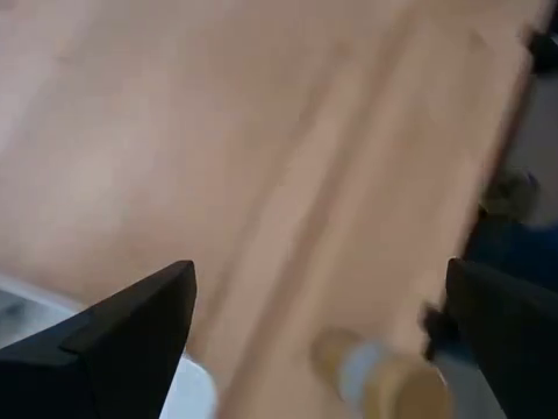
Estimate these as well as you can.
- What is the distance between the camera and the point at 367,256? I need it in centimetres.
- 37.3 centimetres
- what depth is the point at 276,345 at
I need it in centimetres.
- 33.3 centimetres
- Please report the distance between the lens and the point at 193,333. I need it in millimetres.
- 308 millimetres
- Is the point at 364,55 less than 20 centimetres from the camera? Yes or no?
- no
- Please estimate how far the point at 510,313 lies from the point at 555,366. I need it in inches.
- 0.5 inches
